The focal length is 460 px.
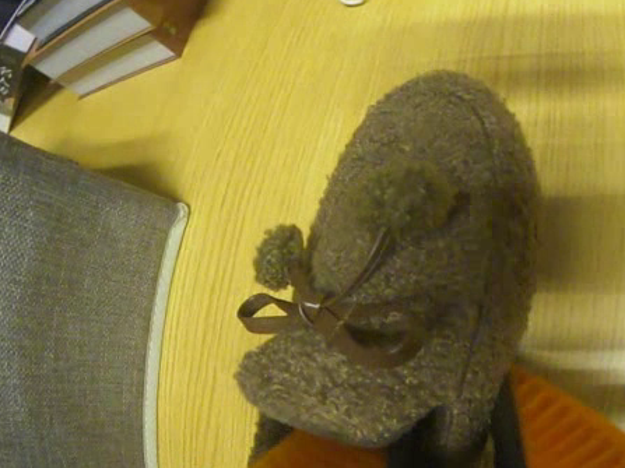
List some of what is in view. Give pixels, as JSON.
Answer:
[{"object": "grey fabric storage box", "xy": [28, 326]}]

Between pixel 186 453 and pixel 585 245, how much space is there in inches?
10.53

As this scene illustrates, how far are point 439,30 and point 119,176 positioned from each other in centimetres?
26.1

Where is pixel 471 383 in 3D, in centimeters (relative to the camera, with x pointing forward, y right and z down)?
(10.3, 3.6, 4.3)

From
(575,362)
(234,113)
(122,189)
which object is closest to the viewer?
(575,362)

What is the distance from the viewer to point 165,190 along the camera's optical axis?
0.305 m

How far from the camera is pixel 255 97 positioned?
0.286m

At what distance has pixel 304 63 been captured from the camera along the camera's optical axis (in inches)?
10.72

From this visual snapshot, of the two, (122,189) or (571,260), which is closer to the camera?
(571,260)

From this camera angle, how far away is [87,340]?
228 mm

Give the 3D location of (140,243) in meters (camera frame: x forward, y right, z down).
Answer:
(0.260, -0.103, 0.009)

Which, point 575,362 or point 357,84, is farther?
point 357,84

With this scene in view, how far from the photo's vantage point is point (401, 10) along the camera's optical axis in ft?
0.802

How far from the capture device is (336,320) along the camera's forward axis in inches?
4.51

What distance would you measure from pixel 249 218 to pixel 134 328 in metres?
0.106

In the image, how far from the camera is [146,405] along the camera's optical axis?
26.7 centimetres

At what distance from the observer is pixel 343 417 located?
10.3 centimetres

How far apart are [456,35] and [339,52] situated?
0.074m
